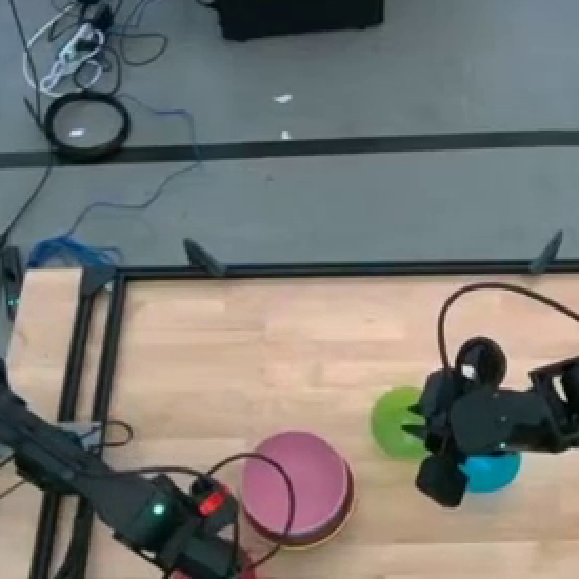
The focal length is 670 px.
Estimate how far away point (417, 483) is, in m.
0.714
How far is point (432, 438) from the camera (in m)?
0.745
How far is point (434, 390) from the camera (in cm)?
68.9
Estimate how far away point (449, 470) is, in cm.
71.5
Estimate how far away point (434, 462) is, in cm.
71.2
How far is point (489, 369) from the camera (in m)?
0.767
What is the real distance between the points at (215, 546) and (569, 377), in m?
0.428
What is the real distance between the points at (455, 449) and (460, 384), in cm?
8.1
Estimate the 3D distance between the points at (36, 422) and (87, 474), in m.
0.073
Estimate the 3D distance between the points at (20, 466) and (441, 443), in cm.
56.3
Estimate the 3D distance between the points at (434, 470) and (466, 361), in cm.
13.2
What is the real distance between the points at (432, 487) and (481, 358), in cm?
15.7
